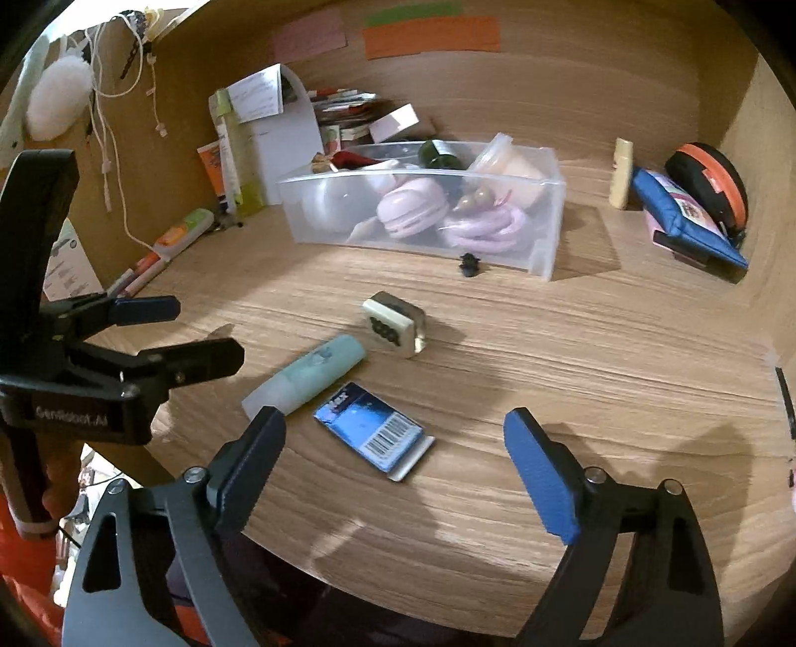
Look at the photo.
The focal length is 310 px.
Q1. In this image, which is closer: the barcode sleeve @ column 380, row 435 or the cream stick @ column 621, row 174?
A1. the barcode sleeve

Q2. The mint-green tube @ column 311, row 381 and the small black clip @ column 469, row 264: which is further from the camera?
A2. the small black clip

Q3. What's your best estimate of how long the mahjong-style tile block @ column 396, row 325 is? A rough figure will do.
A3. about 4 centimeters

